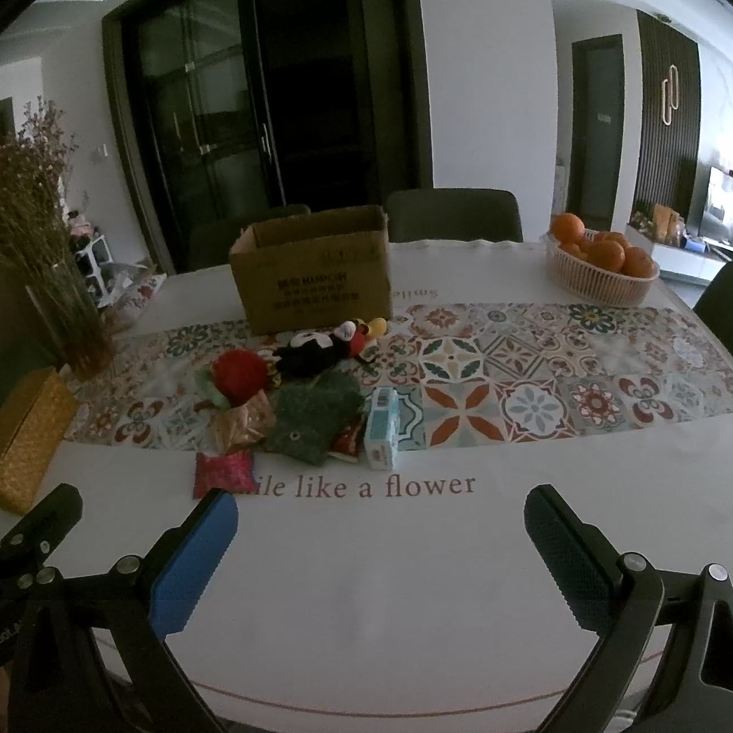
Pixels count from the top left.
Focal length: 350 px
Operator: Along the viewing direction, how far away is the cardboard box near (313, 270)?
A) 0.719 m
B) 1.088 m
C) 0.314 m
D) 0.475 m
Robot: D) 0.475 m
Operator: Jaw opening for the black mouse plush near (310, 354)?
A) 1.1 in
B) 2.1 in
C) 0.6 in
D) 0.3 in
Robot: B) 2.1 in
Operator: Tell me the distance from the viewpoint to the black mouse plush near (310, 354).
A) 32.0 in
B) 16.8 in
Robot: B) 16.8 in
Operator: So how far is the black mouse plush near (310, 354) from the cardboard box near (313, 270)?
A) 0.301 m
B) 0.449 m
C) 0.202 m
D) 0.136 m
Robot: D) 0.136 m
